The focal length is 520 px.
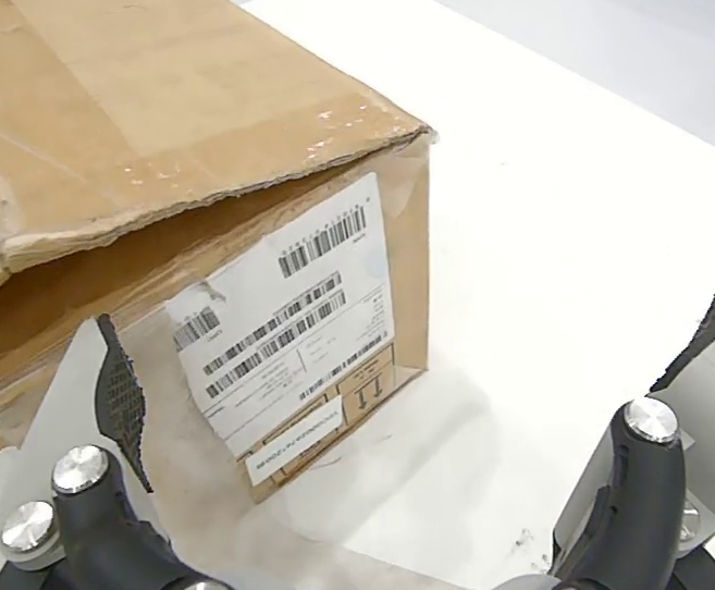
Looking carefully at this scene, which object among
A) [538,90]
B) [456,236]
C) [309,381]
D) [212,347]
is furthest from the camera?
[538,90]

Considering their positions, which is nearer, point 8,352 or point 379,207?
point 8,352

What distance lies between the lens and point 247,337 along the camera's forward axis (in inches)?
6.89

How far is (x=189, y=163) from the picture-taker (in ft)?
0.481

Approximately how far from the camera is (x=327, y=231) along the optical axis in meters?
0.168

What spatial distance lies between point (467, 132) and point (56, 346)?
340 millimetres

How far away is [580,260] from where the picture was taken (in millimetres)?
319

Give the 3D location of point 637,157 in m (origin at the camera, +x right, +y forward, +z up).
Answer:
(0.205, 0.368, 0.102)

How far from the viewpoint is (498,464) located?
256mm

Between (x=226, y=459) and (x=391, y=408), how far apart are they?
9.4 cm

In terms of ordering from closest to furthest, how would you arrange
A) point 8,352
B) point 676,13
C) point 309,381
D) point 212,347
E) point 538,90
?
1. point 8,352
2. point 212,347
3. point 309,381
4. point 538,90
5. point 676,13

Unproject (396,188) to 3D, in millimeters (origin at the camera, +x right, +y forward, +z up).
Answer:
(11, 175, 35)

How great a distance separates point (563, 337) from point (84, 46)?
10.32 inches

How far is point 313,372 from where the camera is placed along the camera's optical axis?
215 millimetres

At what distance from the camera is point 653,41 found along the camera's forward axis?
1.592 meters

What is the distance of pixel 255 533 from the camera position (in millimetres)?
251

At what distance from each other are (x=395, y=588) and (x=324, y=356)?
0.109 meters

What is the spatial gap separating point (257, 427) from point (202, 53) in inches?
5.61

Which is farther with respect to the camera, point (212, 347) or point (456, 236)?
point (456, 236)

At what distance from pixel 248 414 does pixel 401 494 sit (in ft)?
0.309

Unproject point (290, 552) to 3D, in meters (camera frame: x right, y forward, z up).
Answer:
(-0.032, 0.245, -0.116)

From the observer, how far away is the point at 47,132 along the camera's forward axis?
158 millimetres

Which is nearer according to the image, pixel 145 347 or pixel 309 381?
pixel 145 347
